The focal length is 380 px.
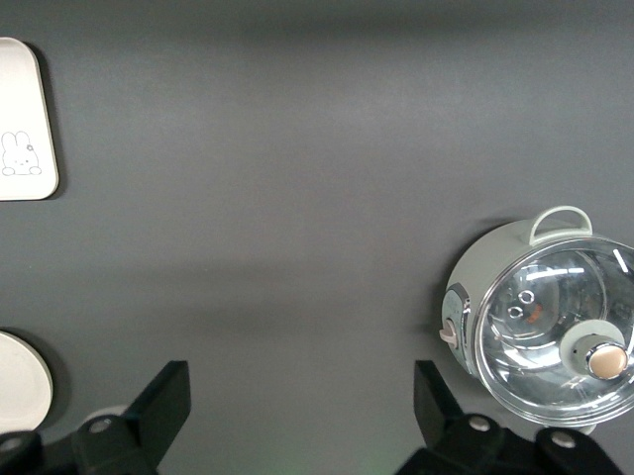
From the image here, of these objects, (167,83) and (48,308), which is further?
(48,308)

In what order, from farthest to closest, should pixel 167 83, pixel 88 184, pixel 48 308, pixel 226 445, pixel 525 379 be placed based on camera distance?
pixel 226 445 > pixel 48 308 > pixel 88 184 > pixel 167 83 > pixel 525 379

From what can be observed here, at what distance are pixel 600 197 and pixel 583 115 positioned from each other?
120mm

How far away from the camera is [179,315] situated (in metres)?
0.608

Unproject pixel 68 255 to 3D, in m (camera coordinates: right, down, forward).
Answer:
(-0.392, 0.026, 0.593)

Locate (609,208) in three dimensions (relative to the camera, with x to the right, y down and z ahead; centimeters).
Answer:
(41.9, -4.4, 54.8)

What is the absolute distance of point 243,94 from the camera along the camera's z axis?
533 mm

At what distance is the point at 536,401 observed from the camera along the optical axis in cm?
48.5

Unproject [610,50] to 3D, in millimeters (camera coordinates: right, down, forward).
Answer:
(386, -250, 504)

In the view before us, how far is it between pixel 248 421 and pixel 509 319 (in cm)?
44.7

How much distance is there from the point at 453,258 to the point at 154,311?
1.552 ft

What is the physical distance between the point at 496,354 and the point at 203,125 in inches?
19.75

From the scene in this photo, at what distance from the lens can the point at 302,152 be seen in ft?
1.796

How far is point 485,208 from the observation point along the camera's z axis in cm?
55.5

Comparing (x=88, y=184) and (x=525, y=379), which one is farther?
(x=88, y=184)

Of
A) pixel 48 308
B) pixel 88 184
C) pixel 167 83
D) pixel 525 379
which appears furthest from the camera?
pixel 48 308

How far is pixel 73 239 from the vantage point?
58.8 centimetres

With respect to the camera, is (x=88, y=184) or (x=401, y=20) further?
(x=88, y=184)

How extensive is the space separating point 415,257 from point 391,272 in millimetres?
42

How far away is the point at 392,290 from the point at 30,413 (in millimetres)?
641

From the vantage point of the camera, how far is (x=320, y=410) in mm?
636

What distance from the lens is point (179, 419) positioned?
0.141 metres

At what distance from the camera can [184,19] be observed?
20.28 inches
